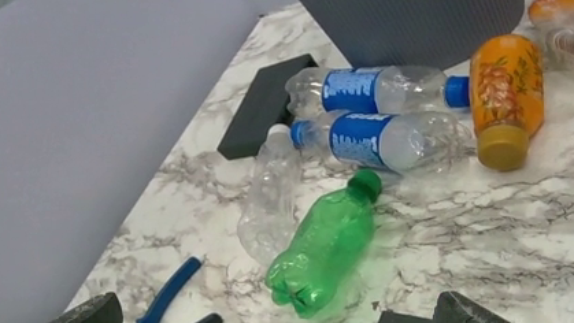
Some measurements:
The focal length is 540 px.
Ranking the objects by how close they appear to the image's bottom edge, closest first, does the orange bottle at pixel (506,65) rank above the green plastic bottle at pixel (306,277)?
(A) yes
(B) no
(B)
Without any mirroring error, which side of the gripper does the orange bottle at pixel (506,65) show up on in the camera image, right or left?
(A) right
(B) left
(A)
In pixel coordinates, is x of the orange bottle at pixel (506,65) minus x of the green plastic bottle at pixel (306,277) positive or negative?
(A) positive
(B) negative
(A)
